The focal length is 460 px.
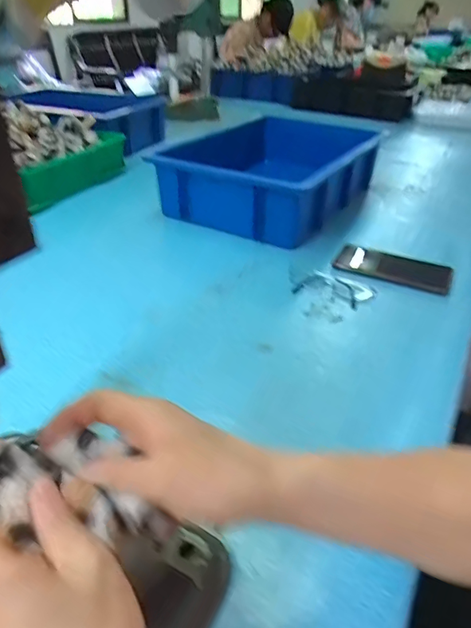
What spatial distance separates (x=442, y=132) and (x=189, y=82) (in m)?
0.842

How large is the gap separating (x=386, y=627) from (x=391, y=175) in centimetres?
98.1

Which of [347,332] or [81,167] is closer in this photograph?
[347,332]

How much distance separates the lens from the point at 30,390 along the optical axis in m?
0.476

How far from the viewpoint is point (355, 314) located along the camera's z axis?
59.9 cm

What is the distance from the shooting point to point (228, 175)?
71.0cm

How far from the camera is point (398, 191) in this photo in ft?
3.228

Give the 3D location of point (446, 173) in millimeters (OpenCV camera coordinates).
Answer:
(474, -314, 1026)

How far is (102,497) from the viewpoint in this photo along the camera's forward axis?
21.4cm

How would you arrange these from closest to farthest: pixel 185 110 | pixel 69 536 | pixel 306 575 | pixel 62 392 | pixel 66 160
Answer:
pixel 69 536, pixel 306 575, pixel 62 392, pixel 66 160, pixel 185 110

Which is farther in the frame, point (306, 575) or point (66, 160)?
point (66, 160)

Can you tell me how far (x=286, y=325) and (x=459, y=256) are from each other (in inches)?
12.90

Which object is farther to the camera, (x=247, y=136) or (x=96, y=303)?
(x=247, y=136)

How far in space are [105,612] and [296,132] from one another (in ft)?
3.412

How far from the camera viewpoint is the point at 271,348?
20.59 inches

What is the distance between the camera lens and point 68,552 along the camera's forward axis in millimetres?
189

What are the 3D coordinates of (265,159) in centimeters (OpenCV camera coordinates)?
(7.4, -37.7, 111.7)

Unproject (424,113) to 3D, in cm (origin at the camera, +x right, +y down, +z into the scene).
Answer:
(66.6, -70.8, 161.2)

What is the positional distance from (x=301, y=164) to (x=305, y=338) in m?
0.653

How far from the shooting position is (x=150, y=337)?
55.2cm

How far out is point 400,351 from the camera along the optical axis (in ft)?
1.853

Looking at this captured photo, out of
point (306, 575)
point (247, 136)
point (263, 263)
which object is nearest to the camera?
point (306, 575)

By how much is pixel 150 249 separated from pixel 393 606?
592 mm
